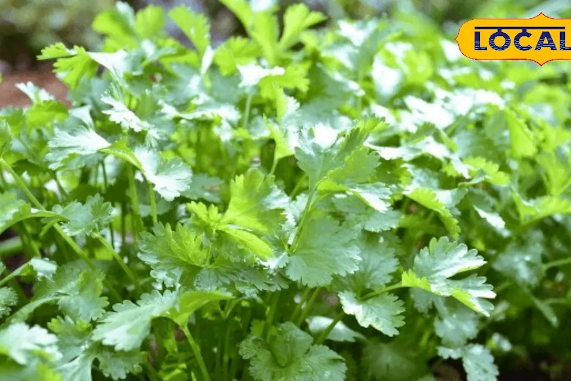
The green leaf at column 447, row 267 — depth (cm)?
I'd say 49.9 centimeters.
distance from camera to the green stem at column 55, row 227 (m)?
Depth: 0.503 meters.
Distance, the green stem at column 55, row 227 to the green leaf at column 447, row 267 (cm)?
It's about 18.2 centimeters.
